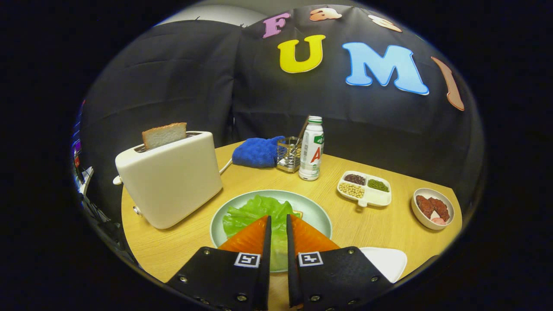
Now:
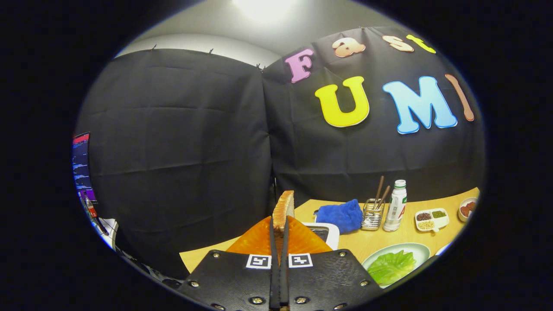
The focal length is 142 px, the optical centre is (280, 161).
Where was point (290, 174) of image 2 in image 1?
[244, 112]
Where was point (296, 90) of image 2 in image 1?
[264, 43]
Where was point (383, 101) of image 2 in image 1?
[339, 56]
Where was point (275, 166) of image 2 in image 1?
[234, 106]
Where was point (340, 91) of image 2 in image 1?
[300, 44]
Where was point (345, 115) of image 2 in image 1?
[298, 64]
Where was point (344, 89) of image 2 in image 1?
[303, 43]
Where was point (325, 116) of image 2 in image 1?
[280, 63]
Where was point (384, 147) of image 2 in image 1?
[328, 95]
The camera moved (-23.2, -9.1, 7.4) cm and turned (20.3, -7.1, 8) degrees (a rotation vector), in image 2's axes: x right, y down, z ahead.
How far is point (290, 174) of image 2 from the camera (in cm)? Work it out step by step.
Same point in image 1: (244, 112)
Lens distortion: too large to triangulate
Estimated depth ≈ 96.6 cm
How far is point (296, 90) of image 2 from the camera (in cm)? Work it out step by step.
Same point in image 1: (264, 43)
Lens distortion: too large to triangulate
Estimated depth ≈ 84.4 cm
